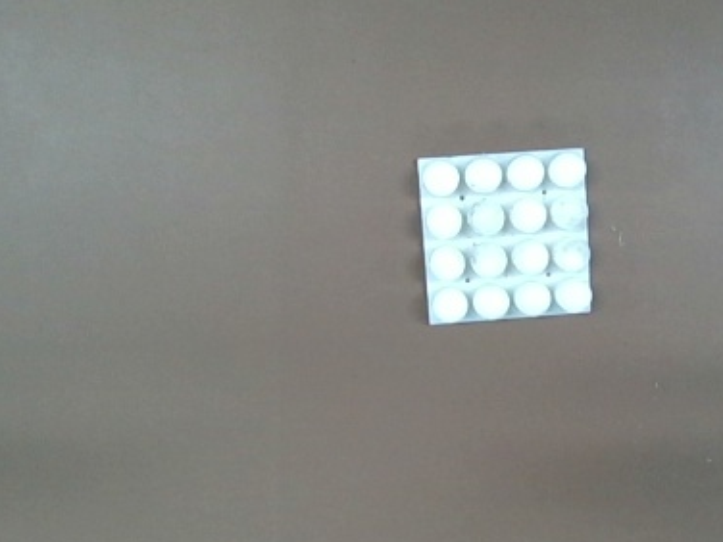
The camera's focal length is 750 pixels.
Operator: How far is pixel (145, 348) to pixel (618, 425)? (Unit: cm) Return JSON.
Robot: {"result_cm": 37.9}
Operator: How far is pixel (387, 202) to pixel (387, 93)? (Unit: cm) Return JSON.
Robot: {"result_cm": 8.2}
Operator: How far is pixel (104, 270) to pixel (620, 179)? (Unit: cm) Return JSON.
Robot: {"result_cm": 40.2}
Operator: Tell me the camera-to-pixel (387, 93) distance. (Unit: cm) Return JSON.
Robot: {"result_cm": 56.8}
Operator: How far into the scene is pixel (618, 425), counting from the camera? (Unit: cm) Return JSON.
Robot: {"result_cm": 57.8}
